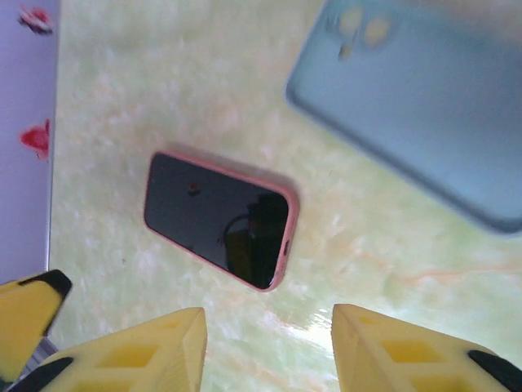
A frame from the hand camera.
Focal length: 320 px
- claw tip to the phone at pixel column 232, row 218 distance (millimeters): 140
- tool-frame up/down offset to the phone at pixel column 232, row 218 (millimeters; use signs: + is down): 38
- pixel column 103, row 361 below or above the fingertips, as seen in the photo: below
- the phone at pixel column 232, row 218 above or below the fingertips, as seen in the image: above
